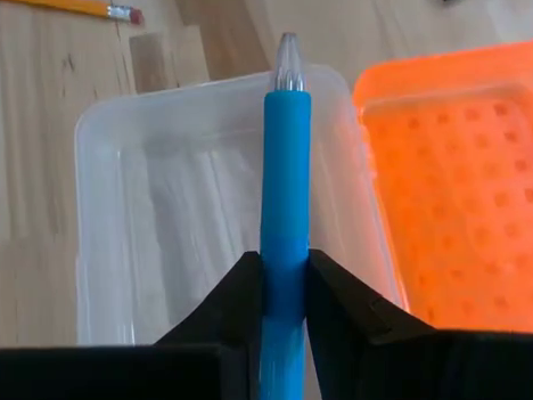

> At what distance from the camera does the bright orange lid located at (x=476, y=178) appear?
20.5 cm.
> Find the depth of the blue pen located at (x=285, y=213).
9.7 cm.
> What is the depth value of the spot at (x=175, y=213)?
19.6 cm.
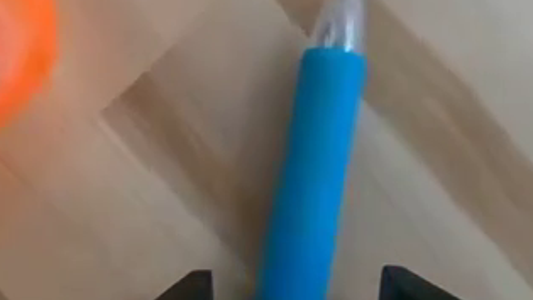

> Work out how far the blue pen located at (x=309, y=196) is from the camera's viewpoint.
10.5 cm.
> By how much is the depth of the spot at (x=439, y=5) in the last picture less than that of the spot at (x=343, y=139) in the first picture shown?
8.9 cm.
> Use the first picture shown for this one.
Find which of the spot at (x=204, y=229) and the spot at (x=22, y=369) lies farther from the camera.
The spot at (x=204, y=229).
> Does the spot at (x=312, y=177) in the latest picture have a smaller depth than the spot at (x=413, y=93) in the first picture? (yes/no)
Yes.
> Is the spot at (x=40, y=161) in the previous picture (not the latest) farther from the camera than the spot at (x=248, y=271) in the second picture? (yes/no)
Yes.
